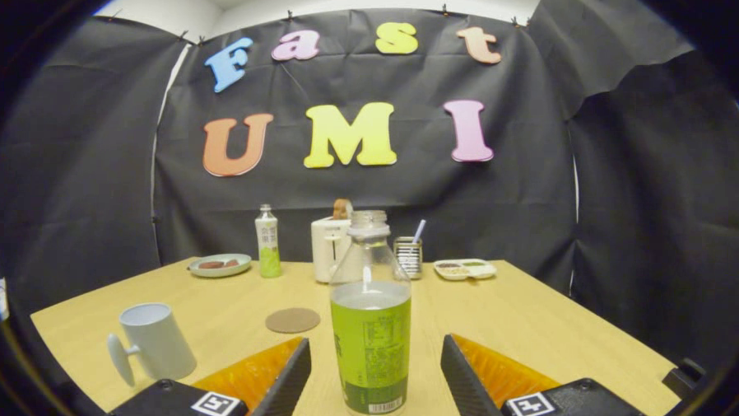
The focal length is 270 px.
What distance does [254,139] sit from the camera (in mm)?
969

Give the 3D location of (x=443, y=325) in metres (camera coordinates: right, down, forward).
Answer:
(0.120, 0.216, 0.377)

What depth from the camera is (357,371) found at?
0.162 m

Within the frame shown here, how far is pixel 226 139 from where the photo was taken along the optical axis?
3.179 feet

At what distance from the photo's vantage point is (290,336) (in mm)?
346

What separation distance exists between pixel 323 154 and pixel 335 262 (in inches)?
20.62

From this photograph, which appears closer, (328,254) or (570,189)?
(328,254)

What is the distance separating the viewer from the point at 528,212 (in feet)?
2.815

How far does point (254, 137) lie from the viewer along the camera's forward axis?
970mm

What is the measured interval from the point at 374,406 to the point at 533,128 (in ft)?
3.631

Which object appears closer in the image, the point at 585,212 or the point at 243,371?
the point at 243,371

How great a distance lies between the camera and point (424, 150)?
3.075 ft

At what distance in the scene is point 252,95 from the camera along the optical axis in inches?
38.83

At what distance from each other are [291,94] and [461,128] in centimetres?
69.8

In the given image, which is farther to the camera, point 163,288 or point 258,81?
point 258,81

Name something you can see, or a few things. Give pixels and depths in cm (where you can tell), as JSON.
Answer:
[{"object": "divided tray", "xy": [464, 268], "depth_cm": 64.6}, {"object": "wooden table", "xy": [554, 320], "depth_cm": 32.6}, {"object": "straw", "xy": [419, 230]}, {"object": "white toaster", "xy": [330, 249], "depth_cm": 61.3}, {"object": "white cup", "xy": [155, 341]}, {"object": "plate", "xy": [220, 264]}]

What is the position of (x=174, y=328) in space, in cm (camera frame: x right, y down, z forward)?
(-23.2, 15.0, 21.3)

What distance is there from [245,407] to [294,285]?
22.61 inches
